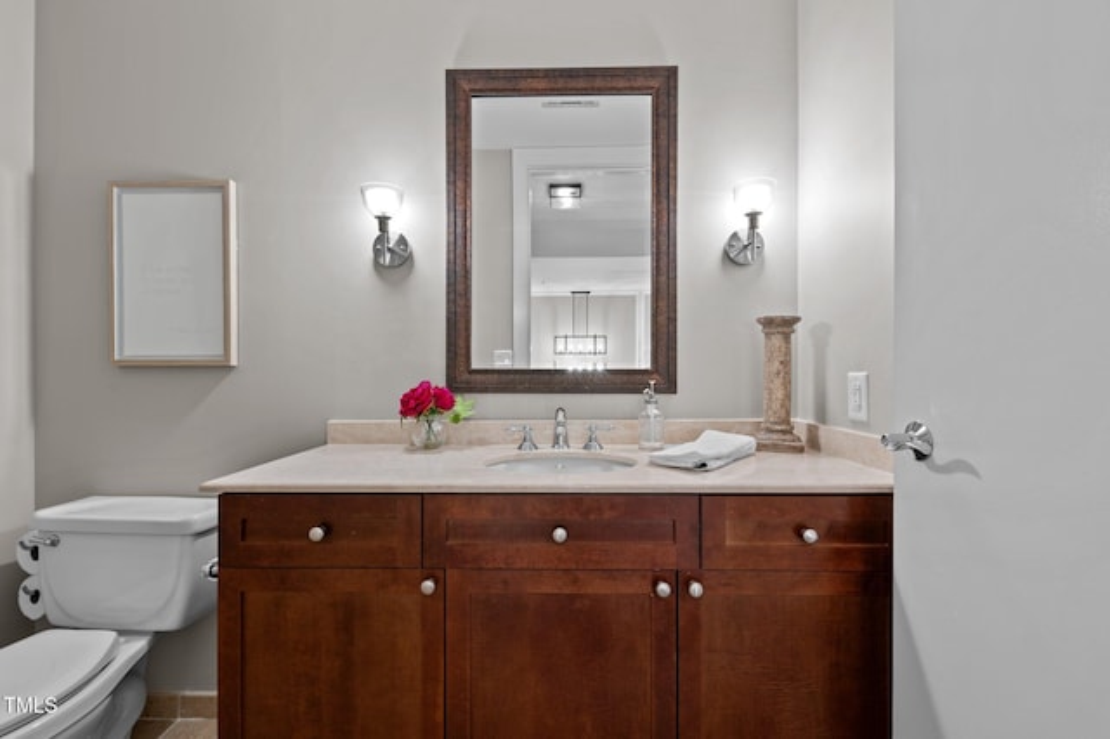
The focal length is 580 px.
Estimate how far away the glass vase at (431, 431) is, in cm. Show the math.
Edges: (411, 433), (447, 433)
Physical size ~ 10.7 cm
Size in pixels = 447 - 411 = 36 px
Distance = focal length * physical size / size in pixels = 580 * 10.7 / 36 = 172.4 cm
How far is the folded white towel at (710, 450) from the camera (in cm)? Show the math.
Edges: (649, 460), (757, 443)
Physical size ~ 27.1 cm
Size in pixels = sqrt((757 - 649)**2 + (460 - 443)**2) = 109 px
Distance = focal length * physical size / size in pixels = 580 * 27.1 / 109 = 144.2 cm
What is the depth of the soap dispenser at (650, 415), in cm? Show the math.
Edges: (651, 379), (650, 451)
Physical size ~ 21.1 cm
Size in pixels = sqrt((651 - 650)**2 + (451 - 379)**2) = 72 px
Distance = focal length * physical size / size in pixels = 580 * 21.1 / 72 = 170.0 cm
